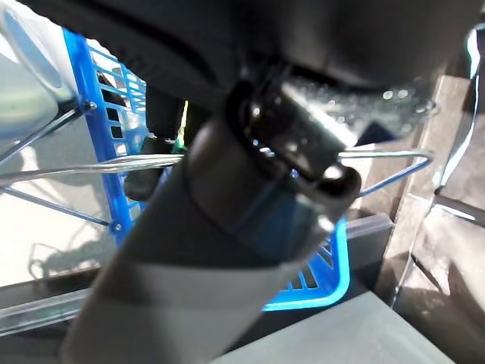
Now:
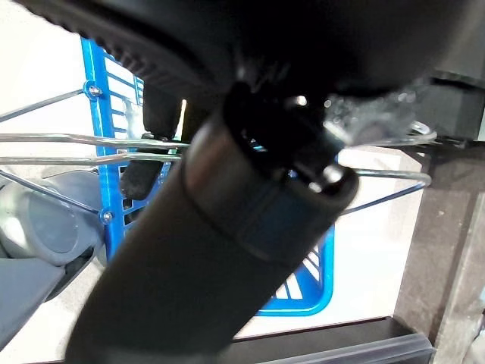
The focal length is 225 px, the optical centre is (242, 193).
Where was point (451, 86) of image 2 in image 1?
out of view
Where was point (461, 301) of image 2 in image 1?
[416, 182]
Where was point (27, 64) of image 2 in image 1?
out of view
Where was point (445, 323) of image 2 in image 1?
[403, 202]
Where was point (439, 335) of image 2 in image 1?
[398, 212]
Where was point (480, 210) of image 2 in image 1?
[438, 95]
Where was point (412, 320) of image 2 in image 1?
[376, 206]
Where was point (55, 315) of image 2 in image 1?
[49, 227]
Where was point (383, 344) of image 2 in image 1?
[352, 224]
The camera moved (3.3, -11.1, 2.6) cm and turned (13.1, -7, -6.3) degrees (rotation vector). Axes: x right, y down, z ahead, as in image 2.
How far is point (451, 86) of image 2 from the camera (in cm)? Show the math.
In image 1: out of view, so can't triangulate
Estimated depth ≈ 45.4 cm
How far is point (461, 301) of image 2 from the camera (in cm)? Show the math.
In image 1: (416, 182)
Lens distortion: too large to triangulate
Estimated depth ≈ 60.2 cm
